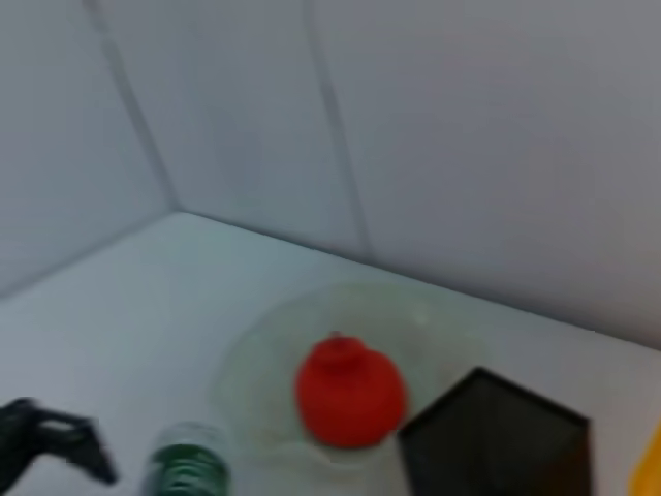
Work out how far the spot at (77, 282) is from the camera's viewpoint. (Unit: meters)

0.832 m

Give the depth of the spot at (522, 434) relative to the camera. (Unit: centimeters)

35.4 cm

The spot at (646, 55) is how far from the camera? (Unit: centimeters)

42.1 cm

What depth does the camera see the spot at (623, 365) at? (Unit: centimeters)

50.1 cm

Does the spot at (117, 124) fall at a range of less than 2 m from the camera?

yes

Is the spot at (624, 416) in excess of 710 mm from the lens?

no

